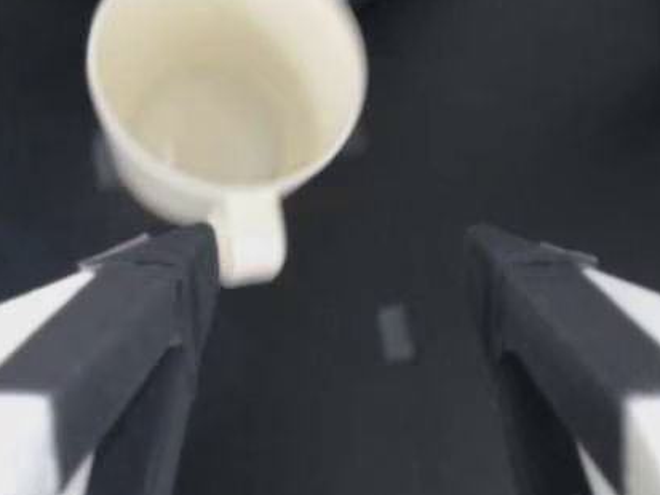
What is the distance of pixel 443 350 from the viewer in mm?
375

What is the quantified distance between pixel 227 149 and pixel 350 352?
0.085 meters

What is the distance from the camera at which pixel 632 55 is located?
41.5cm

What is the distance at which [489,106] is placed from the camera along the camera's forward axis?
0.397 m

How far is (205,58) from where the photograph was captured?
354mm

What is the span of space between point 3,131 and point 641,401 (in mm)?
320

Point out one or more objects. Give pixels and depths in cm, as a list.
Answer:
- cup [224,71]: 36.2 cm

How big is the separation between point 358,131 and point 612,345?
309 mm

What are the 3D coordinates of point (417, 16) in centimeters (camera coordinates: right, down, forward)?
(3.4, -9.0, 39.9)

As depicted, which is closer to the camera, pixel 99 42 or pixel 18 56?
pixel 99 42

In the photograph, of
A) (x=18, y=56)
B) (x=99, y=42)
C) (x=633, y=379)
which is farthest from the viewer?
(x=18, y=56)

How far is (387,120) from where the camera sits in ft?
1.269

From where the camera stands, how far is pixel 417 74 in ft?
1.291

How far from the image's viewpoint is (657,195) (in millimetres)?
406

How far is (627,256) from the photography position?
1.307ft

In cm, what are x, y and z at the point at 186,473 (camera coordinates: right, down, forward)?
(-4.9, 7.7, 34.8)

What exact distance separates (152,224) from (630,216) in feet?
0.610

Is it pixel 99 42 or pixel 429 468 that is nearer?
pixel 99 42
